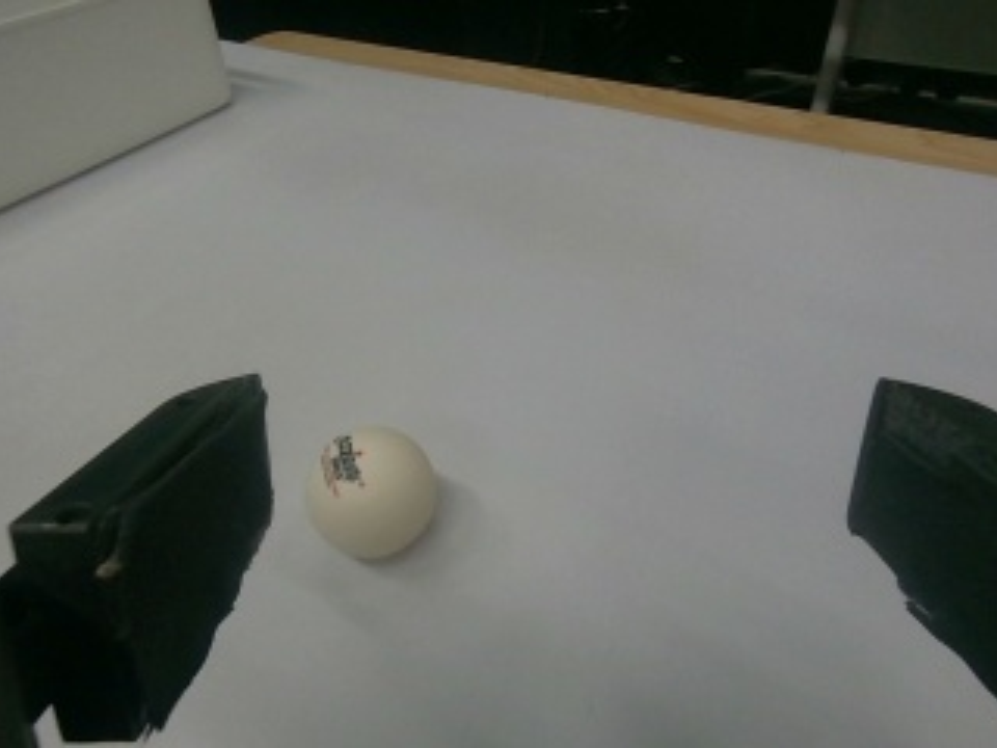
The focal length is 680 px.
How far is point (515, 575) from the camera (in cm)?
21.0
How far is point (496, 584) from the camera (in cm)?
20.9
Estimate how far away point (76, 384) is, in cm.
29.0
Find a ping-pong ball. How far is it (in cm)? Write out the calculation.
Location: (369, 490)
Edge pixels: (326, 446), (416, 536)
Span in pixels = √((416 - 326)² + (536 - 446)²) = 127 px
Actual span ≈ 3.8 cm
Depth = focal length · actual span / span in pixels = 680 · 3.8 / 127 = 20.3 cm
